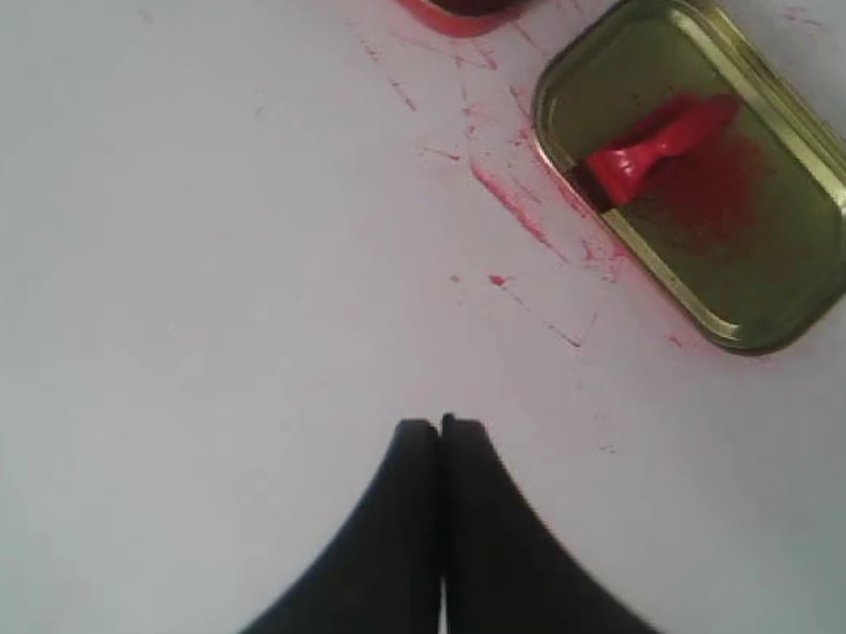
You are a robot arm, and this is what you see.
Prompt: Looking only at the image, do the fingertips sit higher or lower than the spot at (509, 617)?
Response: higher

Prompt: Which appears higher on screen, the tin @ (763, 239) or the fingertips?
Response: the tin @ (763, 239)

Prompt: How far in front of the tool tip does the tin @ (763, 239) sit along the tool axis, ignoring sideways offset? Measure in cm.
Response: ~17.4 cm

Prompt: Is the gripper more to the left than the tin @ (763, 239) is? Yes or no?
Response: yes

